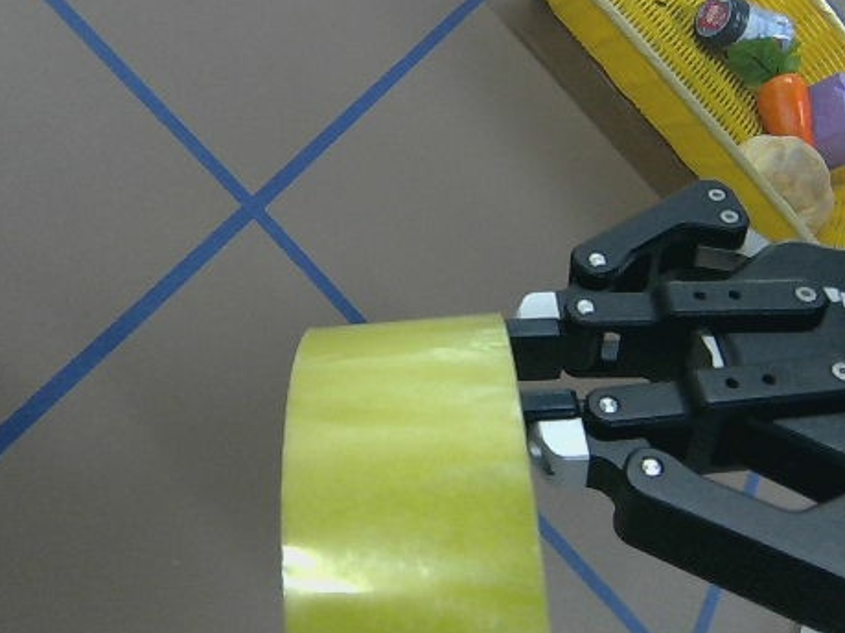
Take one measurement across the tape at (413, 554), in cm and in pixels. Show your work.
Real span ~ 5.1 cm
Edges: (283, 505), (530, 486)
Span in pixels = sqrt((530 - 283)**2 + (505 - 486)**2) = 248 px
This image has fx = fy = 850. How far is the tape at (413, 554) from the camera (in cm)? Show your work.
Depth = focal length * real span / span in pixels = 850 * 5.1 / 248 = 17.5 cm
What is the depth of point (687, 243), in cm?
25.8
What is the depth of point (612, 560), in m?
0.540
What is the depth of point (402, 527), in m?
0.173
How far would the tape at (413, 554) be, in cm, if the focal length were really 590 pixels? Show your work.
Depth = focal length * real span / span in pixels = 590 * 5.1 / 248 = 12.1 cm
